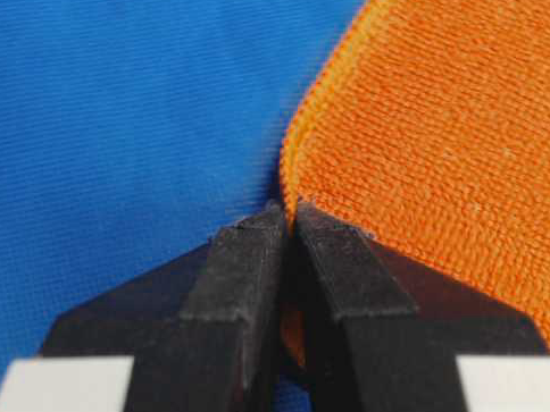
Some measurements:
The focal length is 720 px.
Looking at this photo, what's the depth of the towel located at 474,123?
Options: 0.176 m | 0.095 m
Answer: 0.176 m
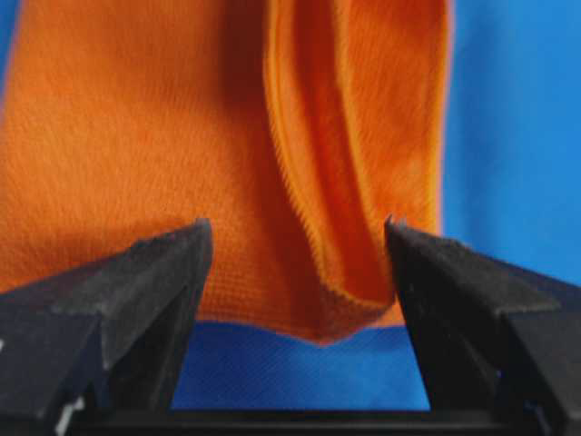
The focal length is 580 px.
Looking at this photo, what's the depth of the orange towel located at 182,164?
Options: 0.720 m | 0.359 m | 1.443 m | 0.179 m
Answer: 0.179 m
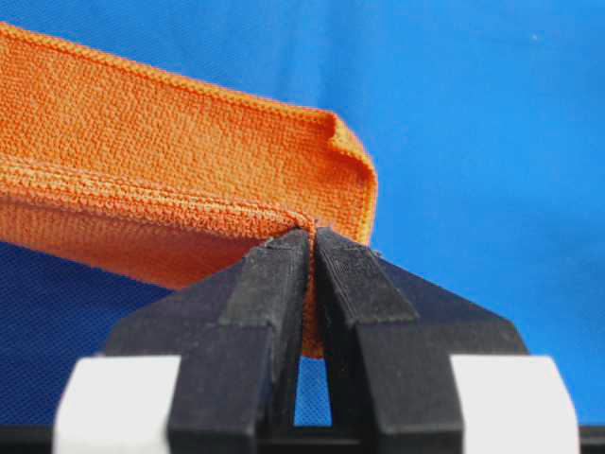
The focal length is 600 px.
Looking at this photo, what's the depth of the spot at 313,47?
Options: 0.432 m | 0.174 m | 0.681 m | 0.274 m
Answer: 0.274 m
